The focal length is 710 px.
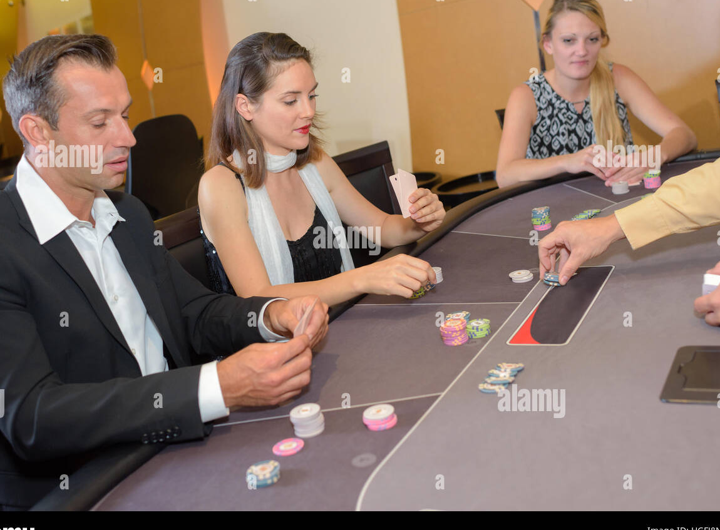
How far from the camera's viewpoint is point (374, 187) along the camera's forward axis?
293 centimetres

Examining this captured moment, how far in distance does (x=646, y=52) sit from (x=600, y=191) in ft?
6.59

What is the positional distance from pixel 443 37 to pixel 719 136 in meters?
1.81

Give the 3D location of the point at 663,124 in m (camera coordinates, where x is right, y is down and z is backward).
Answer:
(1.26, -0.59, -2.98)

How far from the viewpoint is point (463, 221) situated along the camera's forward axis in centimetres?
241

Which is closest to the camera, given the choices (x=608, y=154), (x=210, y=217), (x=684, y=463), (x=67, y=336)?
(x=684, y=463)

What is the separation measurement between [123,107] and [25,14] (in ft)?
24.1

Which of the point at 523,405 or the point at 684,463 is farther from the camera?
the point at 523,405

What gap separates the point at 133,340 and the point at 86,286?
233 mm

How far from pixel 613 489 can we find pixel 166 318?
1.11 metres

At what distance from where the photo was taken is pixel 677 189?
1.57m

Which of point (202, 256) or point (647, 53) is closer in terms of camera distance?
point (202, 256)

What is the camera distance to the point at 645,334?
1.26m

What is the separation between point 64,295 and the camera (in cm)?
141

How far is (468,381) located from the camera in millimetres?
1210

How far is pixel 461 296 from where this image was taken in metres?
1.67

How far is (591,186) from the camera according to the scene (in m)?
2.54

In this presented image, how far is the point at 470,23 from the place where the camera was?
4606 mm

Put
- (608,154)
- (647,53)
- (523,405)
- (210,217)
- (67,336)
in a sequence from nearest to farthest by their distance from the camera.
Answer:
(523,405) → (67,336) → (210,217) → (608,154) → (647,53)

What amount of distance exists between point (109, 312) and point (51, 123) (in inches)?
16.8

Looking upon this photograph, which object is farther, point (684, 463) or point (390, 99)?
point (390, 99)

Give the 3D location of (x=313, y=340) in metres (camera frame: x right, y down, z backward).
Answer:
(-0.09, 0.15, -1.43)
